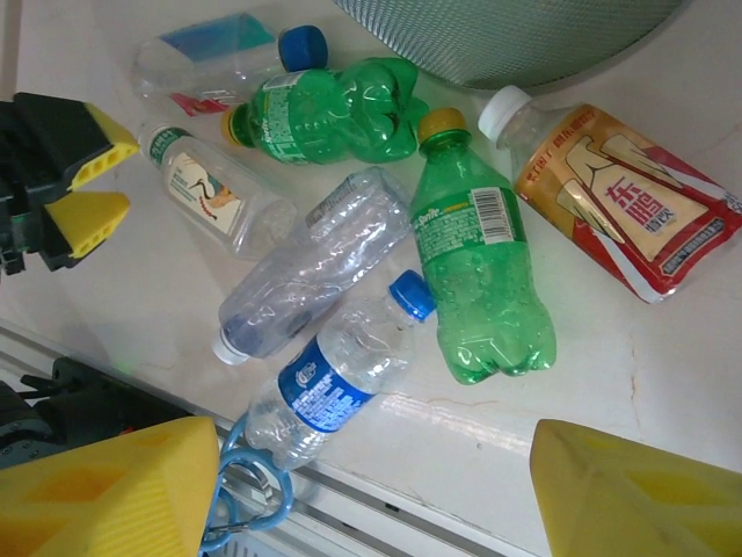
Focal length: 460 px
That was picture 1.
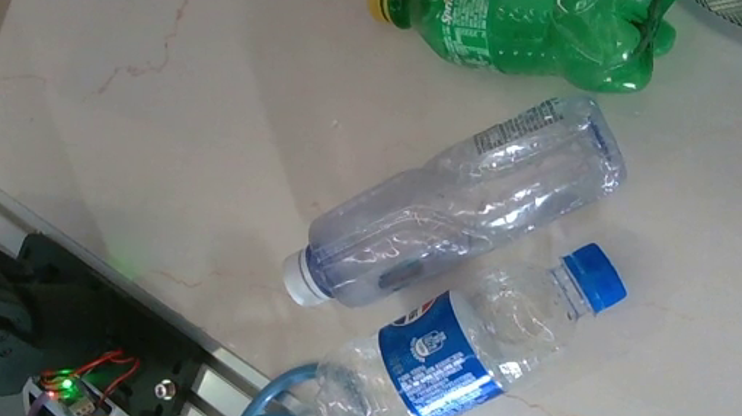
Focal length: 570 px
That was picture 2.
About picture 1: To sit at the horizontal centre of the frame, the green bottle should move left.
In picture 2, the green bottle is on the right.
